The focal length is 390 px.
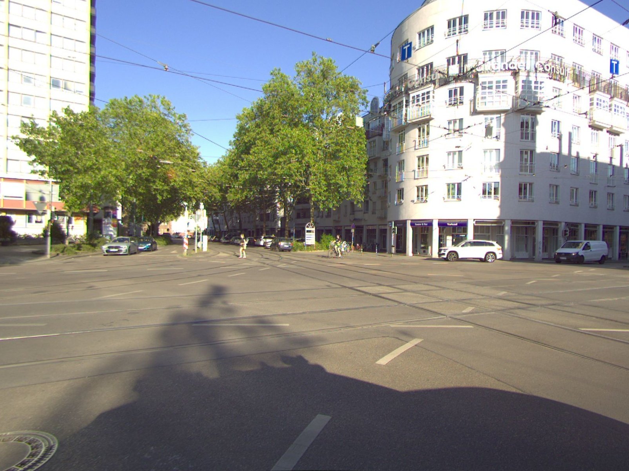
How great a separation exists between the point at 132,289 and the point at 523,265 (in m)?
18.6

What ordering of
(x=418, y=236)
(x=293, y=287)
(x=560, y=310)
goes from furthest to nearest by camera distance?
1. (x=418, y=236)
2. (x=293, y=287)
3. (x=560, y=310)

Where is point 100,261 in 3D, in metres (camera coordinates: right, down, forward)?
(-10.20, 1.19, 18.49)

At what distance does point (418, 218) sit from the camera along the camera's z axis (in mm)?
36995

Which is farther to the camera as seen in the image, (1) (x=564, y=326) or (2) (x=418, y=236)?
(2) (x=418, y=236)

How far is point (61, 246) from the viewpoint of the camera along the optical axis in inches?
1052

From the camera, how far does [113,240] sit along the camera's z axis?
29.2m

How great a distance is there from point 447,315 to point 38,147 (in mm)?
27880

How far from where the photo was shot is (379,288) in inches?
426

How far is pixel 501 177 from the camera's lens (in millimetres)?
33446

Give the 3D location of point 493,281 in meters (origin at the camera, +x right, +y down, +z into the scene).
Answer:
(6.07, 1.50, 13.11)

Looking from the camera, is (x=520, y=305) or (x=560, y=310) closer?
(x=560, y=310)

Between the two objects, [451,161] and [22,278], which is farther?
[451,161]

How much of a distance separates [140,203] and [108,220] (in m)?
30.7

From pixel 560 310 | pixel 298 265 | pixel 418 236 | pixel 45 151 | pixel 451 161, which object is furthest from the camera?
pixel 418 236

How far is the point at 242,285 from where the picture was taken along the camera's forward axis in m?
10.9

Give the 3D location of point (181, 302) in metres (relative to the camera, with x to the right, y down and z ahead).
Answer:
(-2.77, 1.35, 8.08)

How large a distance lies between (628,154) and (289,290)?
47189mm

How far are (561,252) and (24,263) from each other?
3535cm

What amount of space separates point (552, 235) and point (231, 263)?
117 feet

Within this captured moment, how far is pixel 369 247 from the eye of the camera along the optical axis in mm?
43419

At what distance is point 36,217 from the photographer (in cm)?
5252

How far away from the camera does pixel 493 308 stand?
26.8 feet
